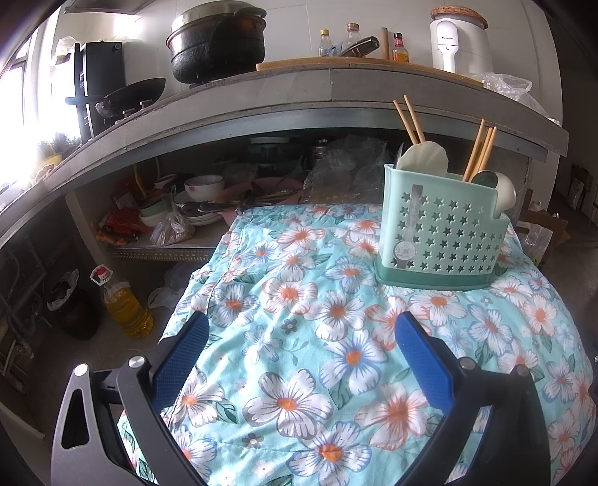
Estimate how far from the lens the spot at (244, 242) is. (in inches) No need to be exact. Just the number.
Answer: 15
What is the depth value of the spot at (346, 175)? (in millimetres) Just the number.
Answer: 553
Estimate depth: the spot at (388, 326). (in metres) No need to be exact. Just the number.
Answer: 0.22
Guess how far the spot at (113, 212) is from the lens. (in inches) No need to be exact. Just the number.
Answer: 28
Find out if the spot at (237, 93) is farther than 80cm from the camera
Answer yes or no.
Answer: No.
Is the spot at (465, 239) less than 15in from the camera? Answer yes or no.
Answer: Yes.
